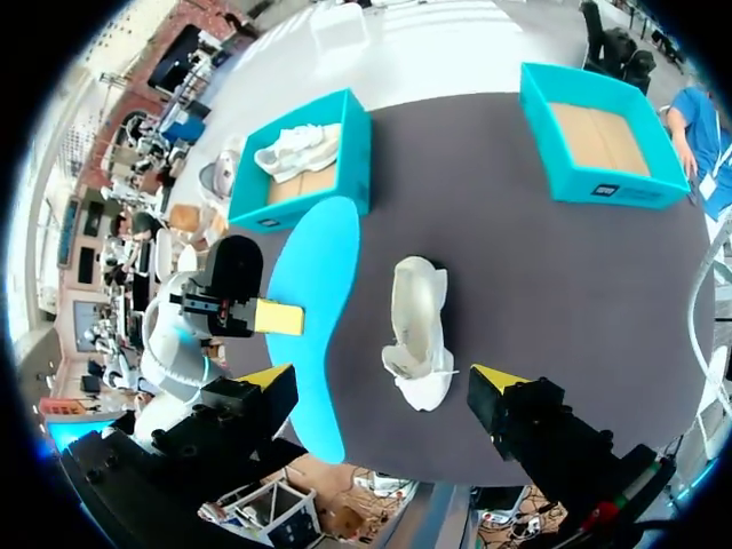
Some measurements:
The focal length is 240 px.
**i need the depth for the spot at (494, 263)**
Somewhere near 429 mm.

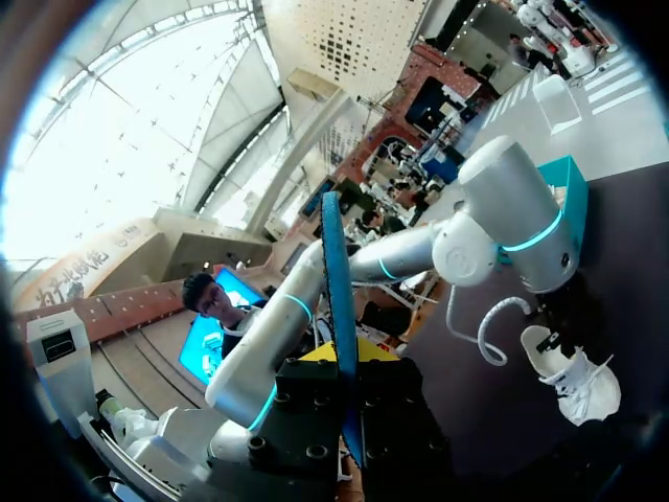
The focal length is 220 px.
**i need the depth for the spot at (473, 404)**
Somewhere near 410 mm.

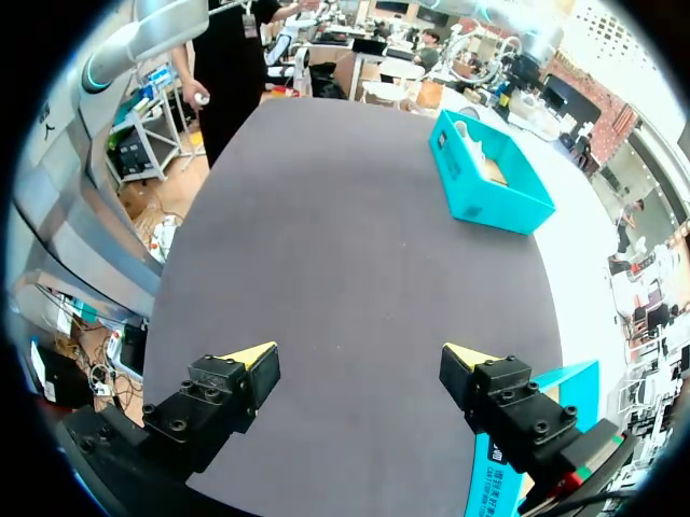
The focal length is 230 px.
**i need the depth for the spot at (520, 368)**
Somewhere near 65 mm.

